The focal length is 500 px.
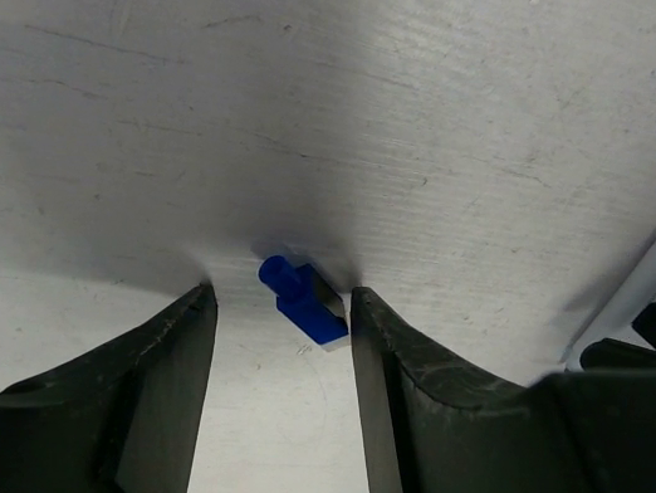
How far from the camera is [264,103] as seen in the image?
105 millimetres

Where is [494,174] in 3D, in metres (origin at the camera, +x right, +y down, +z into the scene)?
(0.042, -0.018, 0.127)

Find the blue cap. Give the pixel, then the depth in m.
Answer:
(302, 299), 0.135 m

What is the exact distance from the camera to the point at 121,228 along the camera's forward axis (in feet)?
0.410

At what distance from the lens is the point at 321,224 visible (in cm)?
13.3

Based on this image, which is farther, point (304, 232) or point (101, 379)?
point (304, 232)

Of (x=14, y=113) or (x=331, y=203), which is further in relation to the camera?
(x=331, y=203)

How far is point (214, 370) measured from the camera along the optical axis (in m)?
0.181

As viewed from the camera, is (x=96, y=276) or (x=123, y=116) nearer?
(x=123, y=116)

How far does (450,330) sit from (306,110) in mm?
104

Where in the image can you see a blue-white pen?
(647,288)

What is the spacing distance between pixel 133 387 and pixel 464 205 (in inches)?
3.69

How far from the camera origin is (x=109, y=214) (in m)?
0.121

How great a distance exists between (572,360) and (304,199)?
13.9cm

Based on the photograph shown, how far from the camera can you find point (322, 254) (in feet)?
0.463

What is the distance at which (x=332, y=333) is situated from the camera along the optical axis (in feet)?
0.482

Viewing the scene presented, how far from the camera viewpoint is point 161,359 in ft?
0.307

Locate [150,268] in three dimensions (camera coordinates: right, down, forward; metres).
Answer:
(-0.050, 0.006, 0.137)
